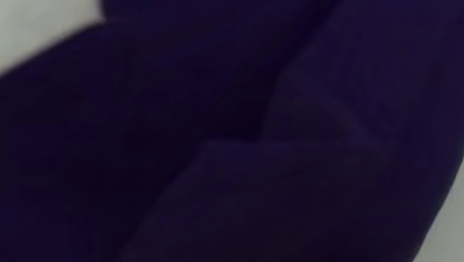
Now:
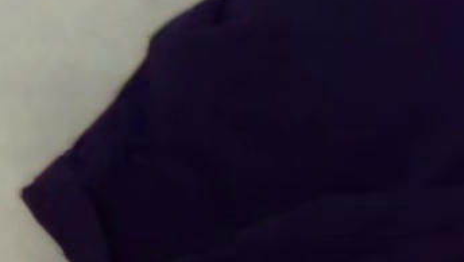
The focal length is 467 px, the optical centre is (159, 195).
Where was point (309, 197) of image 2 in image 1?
out of view
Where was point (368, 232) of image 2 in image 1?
out of view
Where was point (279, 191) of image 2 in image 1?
out of view
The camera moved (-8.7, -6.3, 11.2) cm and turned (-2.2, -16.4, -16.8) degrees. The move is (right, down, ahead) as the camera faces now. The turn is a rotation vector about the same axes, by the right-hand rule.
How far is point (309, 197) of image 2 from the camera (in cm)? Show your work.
Same point in image 1: out of view, so can't triangulate
Depth by eye ≈ 12.9 cm
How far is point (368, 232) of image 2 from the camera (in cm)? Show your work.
Same point in image 1: out of view, so can't triangulate
Depth by eye ≈ 12.4 cm
